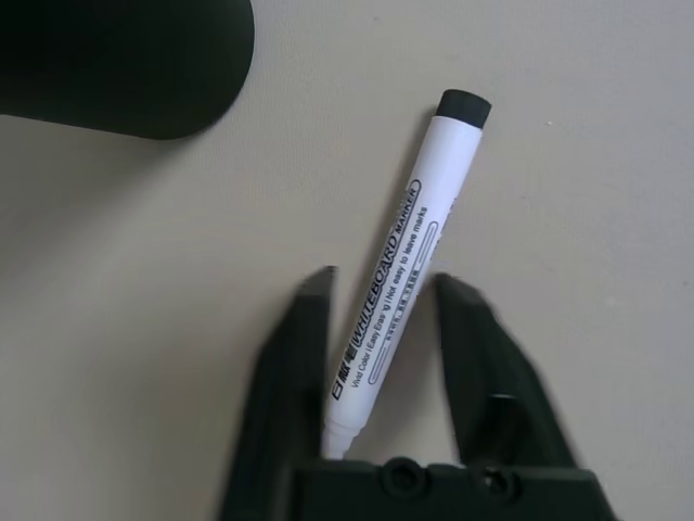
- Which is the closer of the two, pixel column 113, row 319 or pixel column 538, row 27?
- Pixel column 538, row 27
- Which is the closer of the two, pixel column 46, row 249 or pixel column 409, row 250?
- Pixel column 409, row 250
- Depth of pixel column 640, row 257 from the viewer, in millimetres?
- 115 millimeters
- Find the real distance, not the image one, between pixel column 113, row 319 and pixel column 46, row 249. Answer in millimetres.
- 35 millimeters
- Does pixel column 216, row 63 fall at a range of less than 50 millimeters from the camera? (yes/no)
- No
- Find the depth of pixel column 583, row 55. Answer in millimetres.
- 112 millimeters
